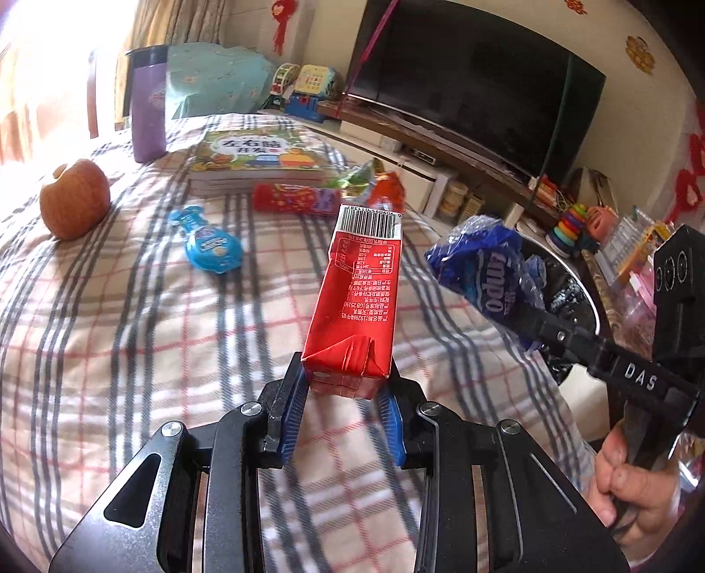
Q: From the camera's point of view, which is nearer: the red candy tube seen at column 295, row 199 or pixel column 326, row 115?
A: The red candy tube seen at column 295, row 199
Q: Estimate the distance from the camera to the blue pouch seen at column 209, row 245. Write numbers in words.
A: Nineteen centimetres
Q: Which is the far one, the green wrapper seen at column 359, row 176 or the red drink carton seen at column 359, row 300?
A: The green wrapper
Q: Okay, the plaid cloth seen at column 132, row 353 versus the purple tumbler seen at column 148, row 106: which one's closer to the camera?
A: The plaid cloth
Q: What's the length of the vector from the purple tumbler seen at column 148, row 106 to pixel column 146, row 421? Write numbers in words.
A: Forty-one centimetres
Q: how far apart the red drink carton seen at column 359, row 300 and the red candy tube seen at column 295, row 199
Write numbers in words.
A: Nineteen centimetres
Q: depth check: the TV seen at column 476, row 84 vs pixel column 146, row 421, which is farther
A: The TV seen at column 476, row 84
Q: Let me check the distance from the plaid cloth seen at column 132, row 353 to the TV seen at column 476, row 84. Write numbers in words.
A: One hundred forty-two centimetres
